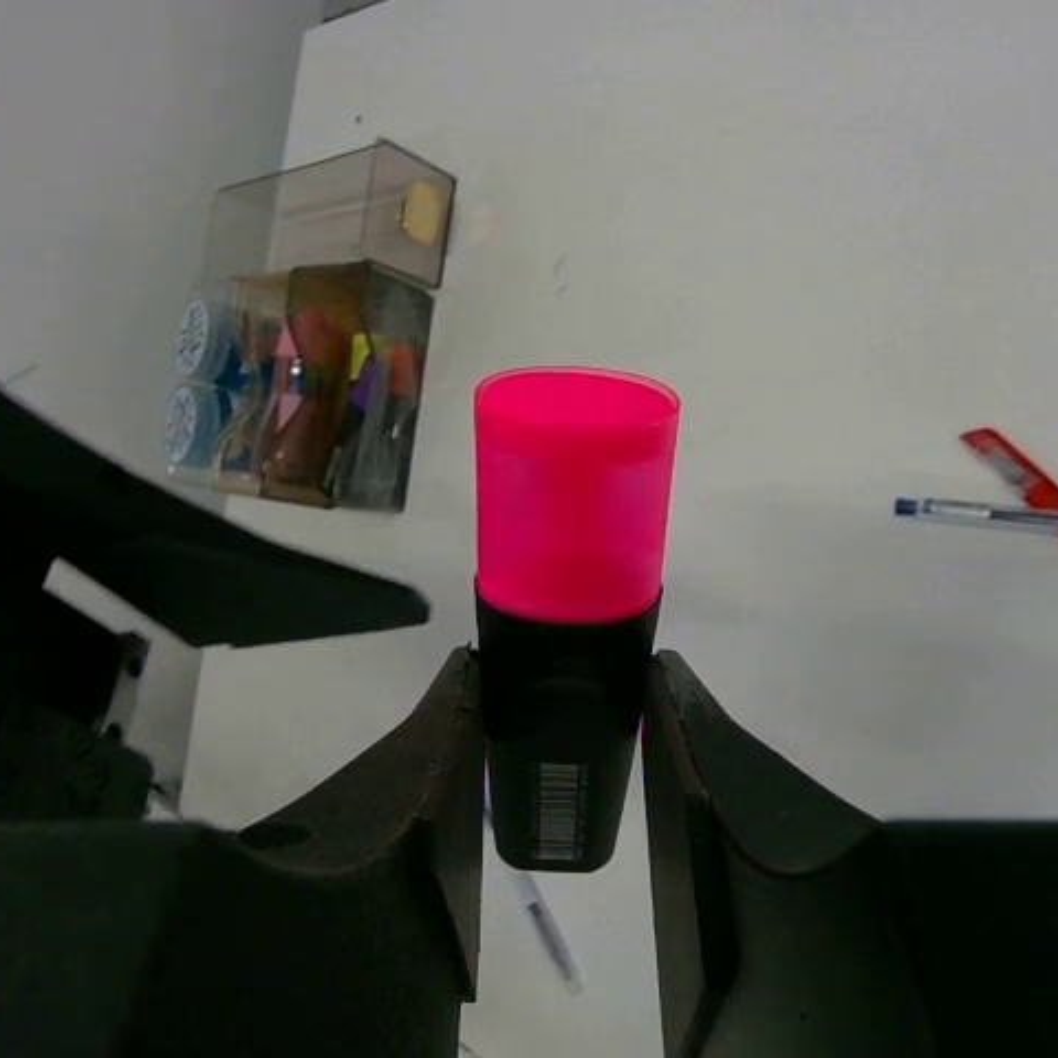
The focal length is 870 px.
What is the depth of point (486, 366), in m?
0.56
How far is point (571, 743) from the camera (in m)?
0.14
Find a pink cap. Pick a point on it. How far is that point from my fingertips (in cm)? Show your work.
Where the fingertips would meet: pixel (570, 666), depth ≈ 14.9 cm
Pink cap: pixel (578, 441), depth ≈ 10.3 cm
Forward = object depth − fingertip depth = 10.3 − 14.9 = -4.6 cm
Right of the fingertips ≈ 0.2 cm
Down from the fingertips ≈ -3.3 cm
Straight-line distance = √(forward² + right² + down²) = √((-4.6)² + 0.2² + (-3.3)²) = 5.7 cm
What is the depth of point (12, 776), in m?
0.19
